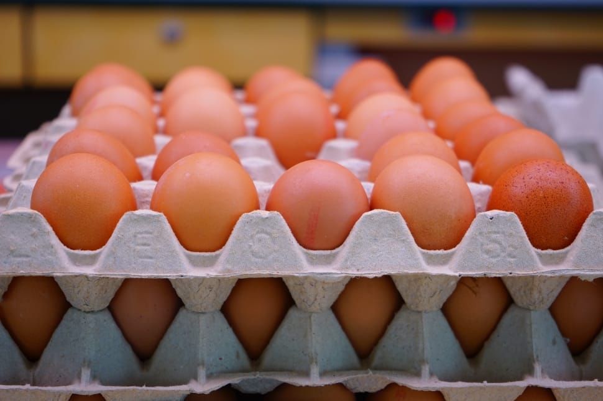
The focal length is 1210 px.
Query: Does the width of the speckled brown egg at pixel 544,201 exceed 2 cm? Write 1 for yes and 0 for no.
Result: 1
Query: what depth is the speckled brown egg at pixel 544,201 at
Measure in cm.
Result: 51.6
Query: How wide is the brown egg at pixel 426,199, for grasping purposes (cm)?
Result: 4.3
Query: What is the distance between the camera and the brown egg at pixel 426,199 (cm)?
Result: 51.5
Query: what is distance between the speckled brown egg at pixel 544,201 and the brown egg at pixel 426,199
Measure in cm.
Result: 5.1
